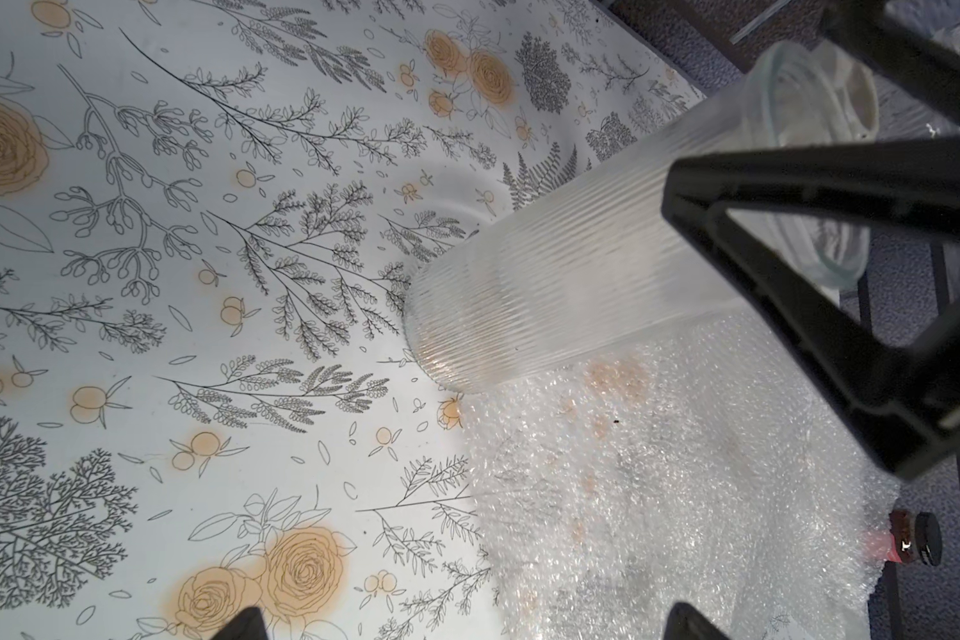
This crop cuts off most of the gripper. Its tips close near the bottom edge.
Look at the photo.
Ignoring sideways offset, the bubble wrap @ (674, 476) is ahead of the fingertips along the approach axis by 9.8 inches.
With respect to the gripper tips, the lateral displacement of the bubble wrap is 7.6 inches to the right.
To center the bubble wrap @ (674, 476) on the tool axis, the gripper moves 7.6 inches to the right and 6.3 inches down.
